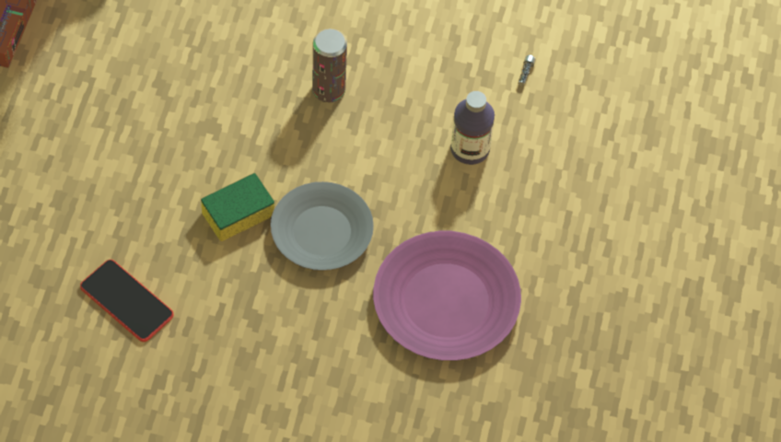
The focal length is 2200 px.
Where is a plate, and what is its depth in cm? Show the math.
Position in the image: (321, 226)
Edges: (271, 225), (373, 225)
Span in pixels = 373 − 271 = 102 px
Real span ≈ 15.5 cm
Depth = focal length × real span ÷ span in pixels = 2200 × 15.5 ÷ 102 = 334.3 cm
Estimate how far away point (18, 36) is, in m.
3.506
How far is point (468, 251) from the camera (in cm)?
333.5
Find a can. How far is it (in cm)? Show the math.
Position in the image: (329, 65)
Edges: (312, 65), (345, 65)
Span in pixels = 345 − 312 = 33 px
Real span ≈ 5.1 cm
Depth = focal length × real span ÷ span in pixels = 2200 × 5.1 ÷ 33 = 340.0 cm
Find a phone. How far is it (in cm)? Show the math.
Position in the image: (126, 300)
Edges: (93, 271), (160, 329)
Span in pixels = √((160 − 93)² + (329 − 271)²) = 89 px
Real span ≈ 13.9 cm
Depth = focal length × real span ÷ span in pixels = 2200 × 13.9 ÷ 89 = 343.6 cm
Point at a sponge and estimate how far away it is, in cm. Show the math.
Position in the image: (238, 206)
Edges: (208, 221), (267, 192)
Span in pixels = √((267 − 208)² + (221 − 192)²) = 66 px
Real span ≈ 10.2 cm
Depth = focal length × real span ÷ span in pixels = 2200 × 10.2 ÷ 66 = 340.0 cm
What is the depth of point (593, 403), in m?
3.225
